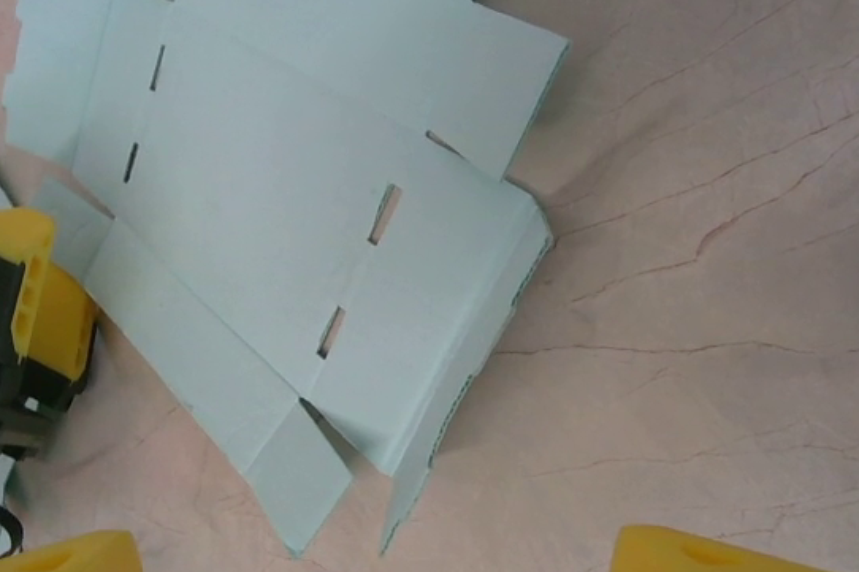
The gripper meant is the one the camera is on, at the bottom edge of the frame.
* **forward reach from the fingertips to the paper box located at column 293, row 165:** 160 millimetres
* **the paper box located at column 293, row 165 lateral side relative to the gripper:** left
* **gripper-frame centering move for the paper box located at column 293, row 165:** 28 millimetres to the left; 25 millimetres up
